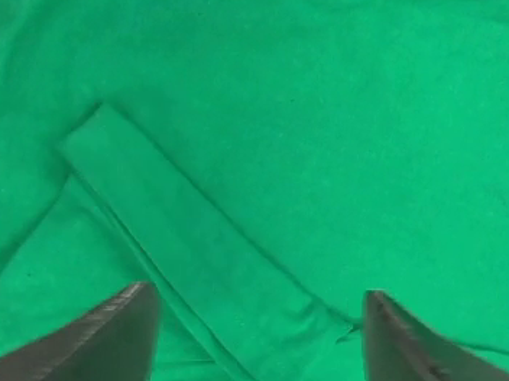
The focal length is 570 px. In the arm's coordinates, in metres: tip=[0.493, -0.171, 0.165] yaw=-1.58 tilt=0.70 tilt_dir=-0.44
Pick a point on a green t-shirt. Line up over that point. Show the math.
Green t-shirt: pixel (276, 100)
Going straight down, the gripper lands at: (174, 199)
Offset right in the picture ≈ 0.052 m
Offset up in the picture ≈ 0.047 m
Picture right, in the arm's axes = (cos(yaw), sin(yaw)) = (cos(-1.58), sin(-1.58)) = (-0.009, -1.000)
Picture up, in the arm's axes = (-sin(yaw), cos(yaw)) = (1.000, -0.009)
Move = offset right · picture right + offset up · picture up = 0.052 · (-0.009, -1.000) + 0.047 · (1.000, -0.009) = (0.047, -0.052) m
Goal = tip + move = (0.493, -0.171) + (0.047, -0.052) = (0.540, -0.223) m
Length of the move = √(0.047² + (-0.052)²) = 0.070 m
Lined up before moving (within 0.02 m)? 0.070 ≥ 0.02, so no
